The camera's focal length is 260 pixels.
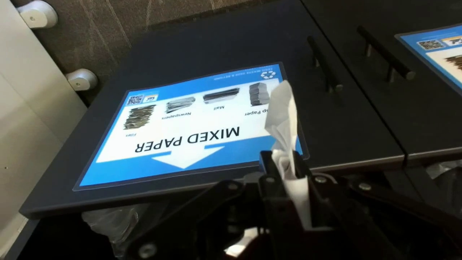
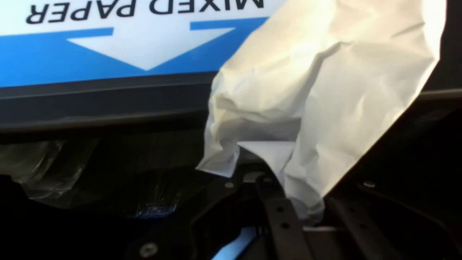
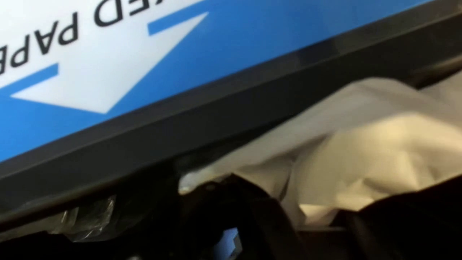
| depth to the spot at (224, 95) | 4 inches |
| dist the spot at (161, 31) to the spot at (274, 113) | 2 inches |
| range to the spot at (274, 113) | 4 inches |
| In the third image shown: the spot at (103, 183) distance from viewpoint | 4 inches |
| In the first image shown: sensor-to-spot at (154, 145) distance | 14 inches |
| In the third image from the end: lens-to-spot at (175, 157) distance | 13 inches |
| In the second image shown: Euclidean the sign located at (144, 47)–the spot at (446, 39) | 7 inches |
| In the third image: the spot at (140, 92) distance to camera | 4 inches |
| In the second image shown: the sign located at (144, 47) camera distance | 6 inches |
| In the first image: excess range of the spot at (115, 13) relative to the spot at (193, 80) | 12 inches |
